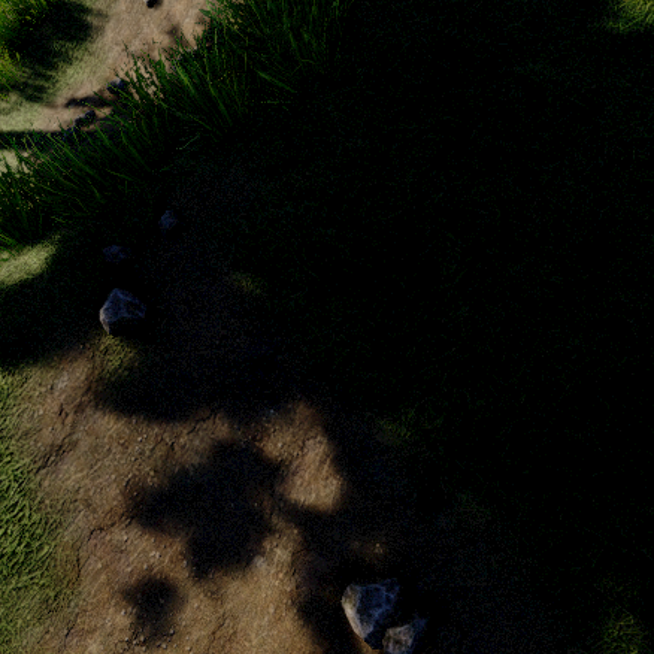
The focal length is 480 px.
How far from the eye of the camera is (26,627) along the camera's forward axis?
2723mm

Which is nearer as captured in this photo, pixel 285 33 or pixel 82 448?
pixel 82 448

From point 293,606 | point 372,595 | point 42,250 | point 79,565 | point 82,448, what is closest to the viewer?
point 372,595

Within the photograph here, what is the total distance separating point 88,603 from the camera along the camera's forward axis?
8.91ft

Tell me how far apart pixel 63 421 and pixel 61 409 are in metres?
0.08

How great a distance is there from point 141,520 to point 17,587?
0.83 metres

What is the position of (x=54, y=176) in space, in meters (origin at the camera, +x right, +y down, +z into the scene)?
(-2.18, -1.19, 3.79)

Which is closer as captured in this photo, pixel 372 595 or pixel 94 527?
pixel 372 595

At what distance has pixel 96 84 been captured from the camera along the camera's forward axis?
19.3 ft

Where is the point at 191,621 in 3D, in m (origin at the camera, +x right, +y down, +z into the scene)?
(-0.73, 1.60, 2.56)

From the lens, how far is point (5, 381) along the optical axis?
3294 millimetres

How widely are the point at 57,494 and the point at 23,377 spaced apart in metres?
0.88

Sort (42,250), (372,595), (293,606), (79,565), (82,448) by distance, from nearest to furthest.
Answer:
(372,595) → (293,606) → (79,565) → (82,448) → (42,250)

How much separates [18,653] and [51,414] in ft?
4.49

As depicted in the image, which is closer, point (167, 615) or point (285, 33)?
point (167, 615)

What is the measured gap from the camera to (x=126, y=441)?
3028 mm

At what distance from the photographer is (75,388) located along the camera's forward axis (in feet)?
10.5

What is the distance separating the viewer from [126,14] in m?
5.92

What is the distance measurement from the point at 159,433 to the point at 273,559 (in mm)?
1064

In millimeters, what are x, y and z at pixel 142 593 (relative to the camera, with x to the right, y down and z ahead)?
(-1049, 1514, 2679)

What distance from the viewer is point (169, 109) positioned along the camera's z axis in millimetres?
3976

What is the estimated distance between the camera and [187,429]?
3.00m

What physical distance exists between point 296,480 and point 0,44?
7.28m
